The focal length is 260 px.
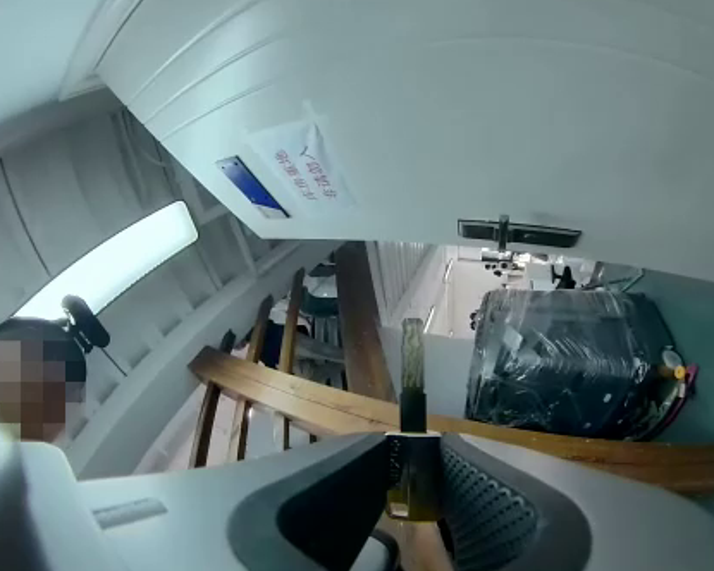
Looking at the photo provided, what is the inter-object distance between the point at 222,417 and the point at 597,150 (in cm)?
167.2

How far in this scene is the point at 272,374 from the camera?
1048mm

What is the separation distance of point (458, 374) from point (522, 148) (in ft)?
7.899

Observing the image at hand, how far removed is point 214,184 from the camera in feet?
2.864

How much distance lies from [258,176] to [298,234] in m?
0.295

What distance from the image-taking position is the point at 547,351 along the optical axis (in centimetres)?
89.3

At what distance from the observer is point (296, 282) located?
1.822m

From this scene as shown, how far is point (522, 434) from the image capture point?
0.566 m

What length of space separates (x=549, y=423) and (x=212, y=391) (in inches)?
65.04

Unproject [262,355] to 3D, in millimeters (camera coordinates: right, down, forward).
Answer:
(-548, 384, 1451)

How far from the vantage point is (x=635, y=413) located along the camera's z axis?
702 mm

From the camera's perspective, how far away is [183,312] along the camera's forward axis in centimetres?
144.6

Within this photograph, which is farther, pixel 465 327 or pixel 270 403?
pixel 465 327

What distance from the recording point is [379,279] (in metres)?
3.293

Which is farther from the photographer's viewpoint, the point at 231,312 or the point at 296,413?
the point at 231,312

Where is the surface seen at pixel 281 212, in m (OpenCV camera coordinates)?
(-0.268, -0.255, 0.917)

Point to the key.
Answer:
[412,379]

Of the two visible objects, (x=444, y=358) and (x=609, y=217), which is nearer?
(x=609, y=217)
